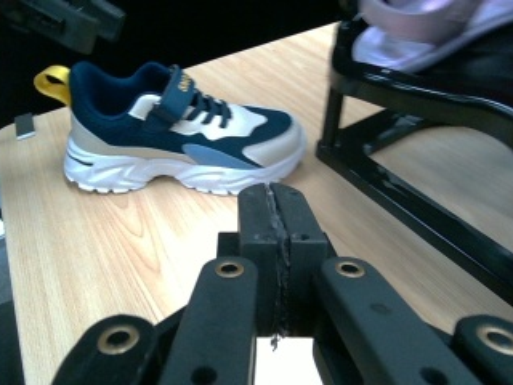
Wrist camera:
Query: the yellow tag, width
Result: About 2.6 centimetres.
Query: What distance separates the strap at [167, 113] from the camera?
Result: About 26.5 centimetres.
